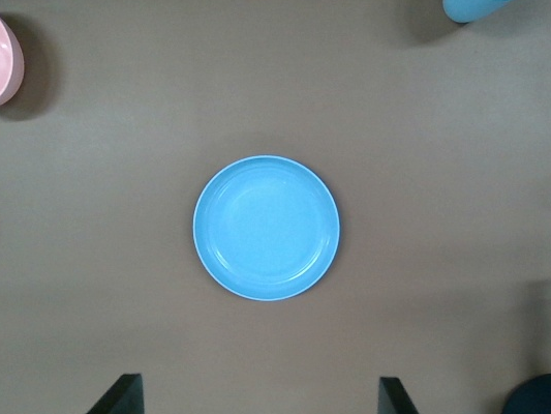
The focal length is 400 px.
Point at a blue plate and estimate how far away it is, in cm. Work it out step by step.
Location: (266, 217)
Edge pixels: (214, 176), (317, 279)
Apparent size = √((317 - 214)² + (279 - 176)²) = 146 px
Physical size ≈ 20.1 cm
Depth = focal length × physical size / apparent size = 400 × 20.1 / 146 = 55.1 cm
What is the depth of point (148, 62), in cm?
53.4
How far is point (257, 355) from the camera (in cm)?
60.1
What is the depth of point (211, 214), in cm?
55.4
